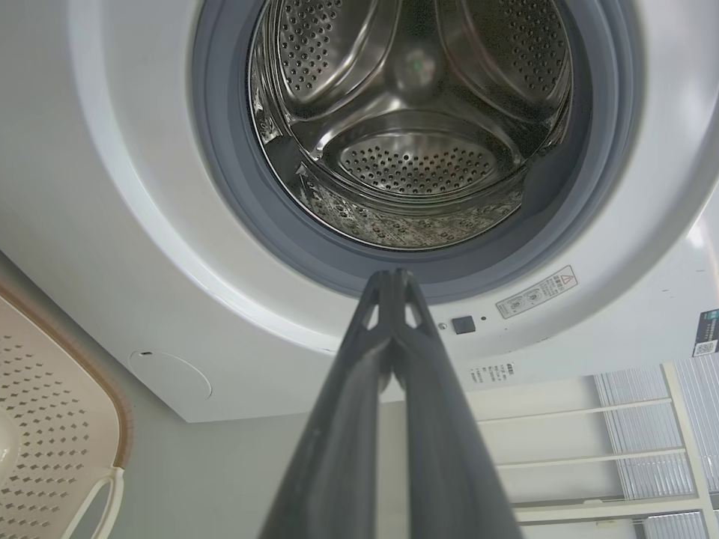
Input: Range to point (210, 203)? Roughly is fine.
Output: 360 mm
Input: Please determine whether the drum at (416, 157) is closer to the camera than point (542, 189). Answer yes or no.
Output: No
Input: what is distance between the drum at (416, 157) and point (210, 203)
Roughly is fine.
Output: 429 mm
